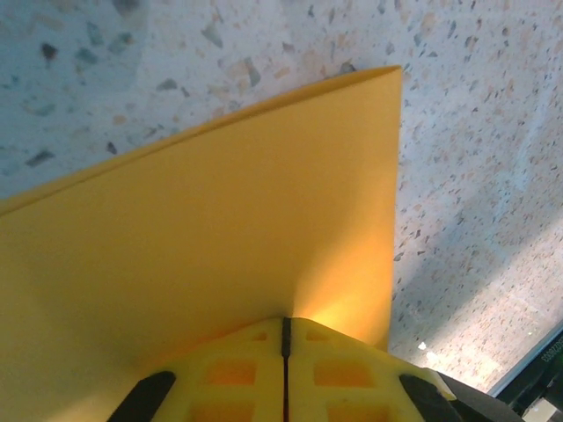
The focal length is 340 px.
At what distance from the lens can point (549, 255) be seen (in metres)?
0.20

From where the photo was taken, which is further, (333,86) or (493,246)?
(493,246)

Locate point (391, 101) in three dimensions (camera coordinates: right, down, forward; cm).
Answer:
(2.5, -2.5, 7.7)

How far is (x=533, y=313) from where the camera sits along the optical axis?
0.25 metres

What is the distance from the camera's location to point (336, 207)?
8.2 centimetres

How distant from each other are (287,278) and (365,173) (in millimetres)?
32

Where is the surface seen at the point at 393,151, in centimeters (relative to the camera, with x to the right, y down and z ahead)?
(2.8, -1.5, 8.5)

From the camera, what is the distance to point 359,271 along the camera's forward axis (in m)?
0.10

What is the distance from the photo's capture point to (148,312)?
67mm

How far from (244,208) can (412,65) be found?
0.165ft

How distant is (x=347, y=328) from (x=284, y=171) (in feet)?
0.21

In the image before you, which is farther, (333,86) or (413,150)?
(413,150)

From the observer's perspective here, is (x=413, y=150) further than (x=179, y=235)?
Yes

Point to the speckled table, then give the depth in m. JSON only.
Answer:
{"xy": [476, 133], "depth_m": 0.104}

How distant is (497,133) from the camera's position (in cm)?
11.1

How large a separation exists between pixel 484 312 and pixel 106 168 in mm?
202

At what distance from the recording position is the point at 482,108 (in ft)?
0.33

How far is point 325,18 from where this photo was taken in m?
0.06
